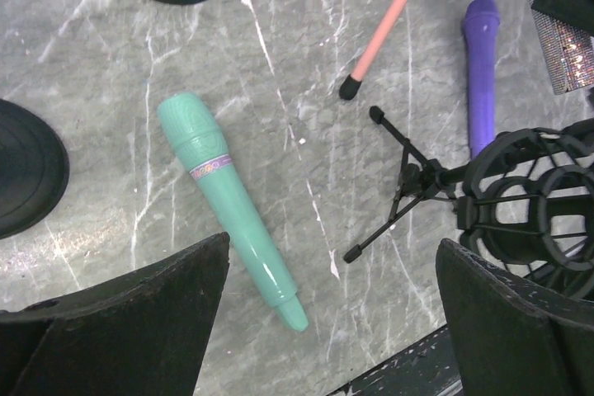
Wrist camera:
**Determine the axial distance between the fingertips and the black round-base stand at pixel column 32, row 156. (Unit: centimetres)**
11.0

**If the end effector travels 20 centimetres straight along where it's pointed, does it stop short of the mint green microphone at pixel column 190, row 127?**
no

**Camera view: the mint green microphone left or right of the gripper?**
left

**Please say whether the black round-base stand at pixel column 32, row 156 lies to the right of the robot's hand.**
no

